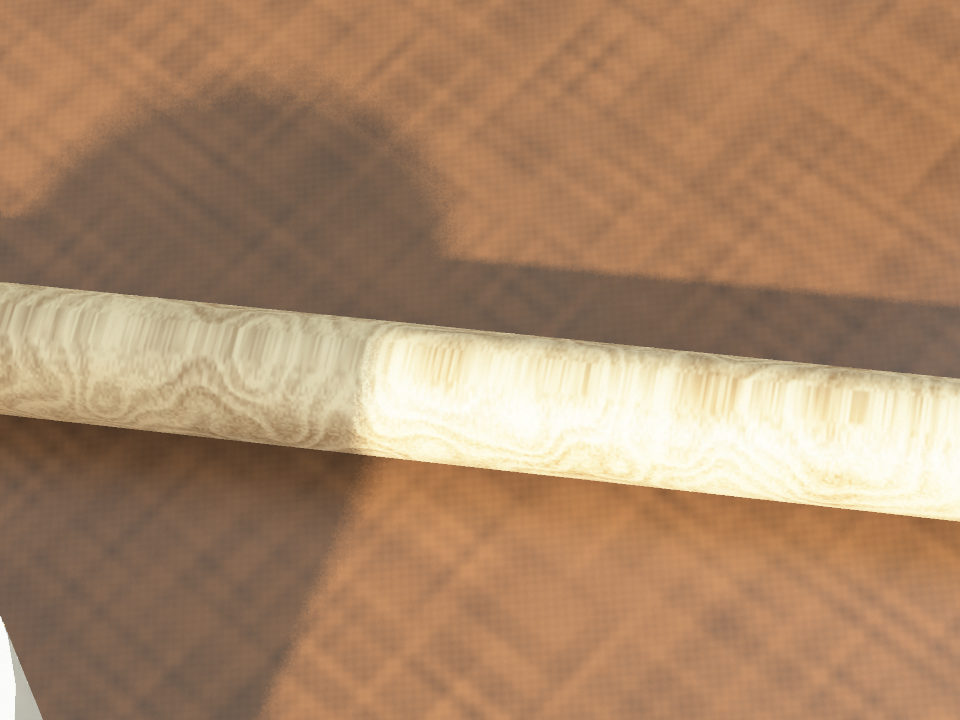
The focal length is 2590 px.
The depth of point [35, 359] is 18.8in.
The camera sees point [376, 413] at a depth of 18.3in.
Measured from the camera, point [610, 180] is 20.0in away.
Taking depth into account, point [734, 119] and point [825, 482] are 3.7in apart.
Looking through the camera, point [825, 482] is about 17.7in away.
The range from the camera to point [387, 298] is 19.8in.
Looking through the camera, point [941, 629] is about 17.8in away.
